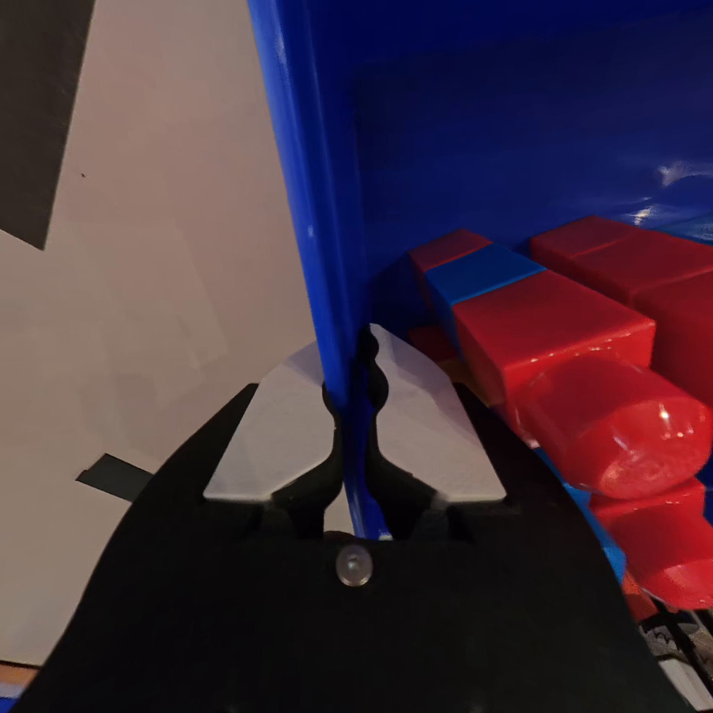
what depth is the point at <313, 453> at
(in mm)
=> 72 mm.
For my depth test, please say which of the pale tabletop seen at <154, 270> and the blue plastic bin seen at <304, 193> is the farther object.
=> The pale tabletop.
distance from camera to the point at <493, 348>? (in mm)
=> 76 mm.
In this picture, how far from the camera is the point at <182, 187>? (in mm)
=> 151 mm.
